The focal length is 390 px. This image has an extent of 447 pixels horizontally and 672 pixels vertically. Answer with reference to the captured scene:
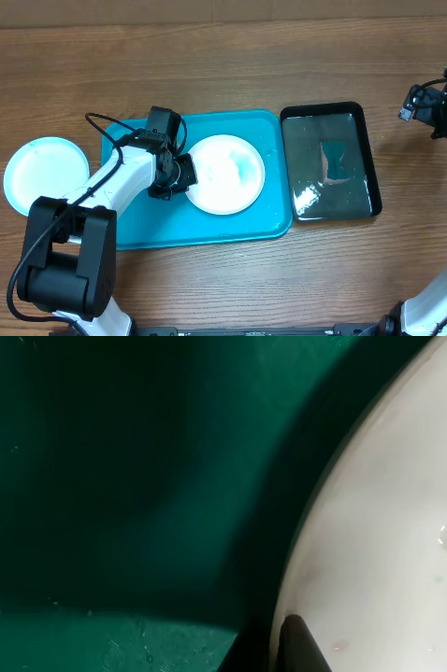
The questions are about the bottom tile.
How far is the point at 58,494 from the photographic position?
82mm

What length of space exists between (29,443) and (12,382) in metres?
0.011

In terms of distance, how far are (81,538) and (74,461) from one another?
0.016 m

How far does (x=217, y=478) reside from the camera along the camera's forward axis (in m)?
0.084

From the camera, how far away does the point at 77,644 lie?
0.312ft

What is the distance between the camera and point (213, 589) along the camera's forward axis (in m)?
0.093

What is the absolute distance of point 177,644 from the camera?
0.098 meters

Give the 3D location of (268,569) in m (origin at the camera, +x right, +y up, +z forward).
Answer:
(0.011, -0.016, 0.093)

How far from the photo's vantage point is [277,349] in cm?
7.6

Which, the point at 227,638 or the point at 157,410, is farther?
the point at 227,638

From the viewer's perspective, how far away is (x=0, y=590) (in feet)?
0.290

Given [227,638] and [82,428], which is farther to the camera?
[227,638]

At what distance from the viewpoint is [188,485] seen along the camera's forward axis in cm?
8.4

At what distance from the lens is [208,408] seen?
79 mm

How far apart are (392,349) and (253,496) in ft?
0.150

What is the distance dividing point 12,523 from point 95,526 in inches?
0.61

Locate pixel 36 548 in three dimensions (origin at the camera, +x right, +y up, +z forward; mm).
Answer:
(-38, -9, 86)

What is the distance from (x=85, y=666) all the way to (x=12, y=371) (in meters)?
0.067

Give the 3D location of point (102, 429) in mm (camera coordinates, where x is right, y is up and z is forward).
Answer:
(-23, 14, 79)
